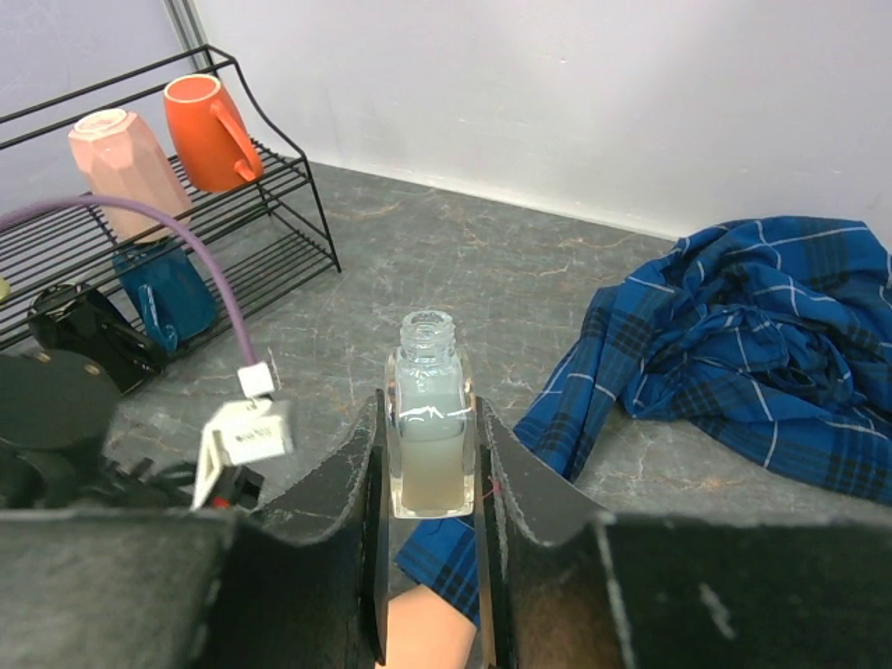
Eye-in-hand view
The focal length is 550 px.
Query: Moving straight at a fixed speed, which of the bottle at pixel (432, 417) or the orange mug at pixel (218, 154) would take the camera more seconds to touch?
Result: the orange mug
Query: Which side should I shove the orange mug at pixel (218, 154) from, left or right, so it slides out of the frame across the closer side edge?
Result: right
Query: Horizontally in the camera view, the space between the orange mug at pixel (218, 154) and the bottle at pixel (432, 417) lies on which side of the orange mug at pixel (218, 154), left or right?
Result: right
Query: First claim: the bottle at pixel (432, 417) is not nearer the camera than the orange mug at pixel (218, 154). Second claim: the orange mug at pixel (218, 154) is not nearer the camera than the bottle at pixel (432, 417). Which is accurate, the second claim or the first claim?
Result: the second claim
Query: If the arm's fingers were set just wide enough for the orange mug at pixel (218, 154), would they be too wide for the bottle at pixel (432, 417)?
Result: yes
